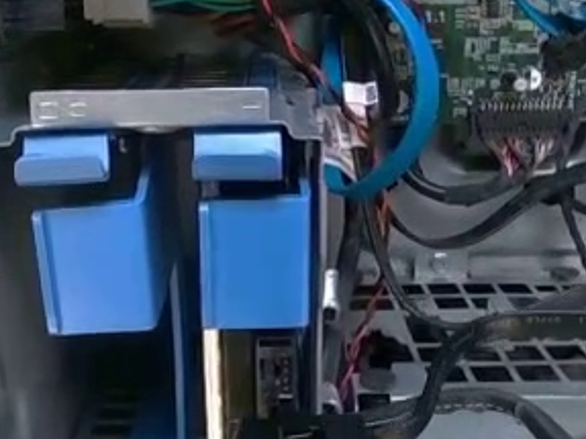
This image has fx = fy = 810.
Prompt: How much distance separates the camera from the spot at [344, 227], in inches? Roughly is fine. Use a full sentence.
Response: The camera depth at the spot at [344, 227] is 10 inches.

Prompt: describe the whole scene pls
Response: This is a close view inside an opened computer chassis. Two blue plastic caddies sit side by side on the left under a grey metal bracket, with a metal-edged part below the right one. On the right, a bright blue cable loops down near a green circuit board, and black cables run over a perforated metal panel.

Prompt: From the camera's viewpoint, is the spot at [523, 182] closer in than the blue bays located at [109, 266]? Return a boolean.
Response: false

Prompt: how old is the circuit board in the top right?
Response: Can't tell its age from a photo.

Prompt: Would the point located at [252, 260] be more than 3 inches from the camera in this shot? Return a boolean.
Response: true

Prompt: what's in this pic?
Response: The inside of a computer case, with blue plastic drive caddies on the left, and cables and a green circuit board on the right.

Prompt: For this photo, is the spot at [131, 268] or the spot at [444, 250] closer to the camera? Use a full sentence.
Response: Comparing the spot at [131, 268] and the spot at [444, 250], the smaller distance from the camera belongs to the spot at [131, 268].

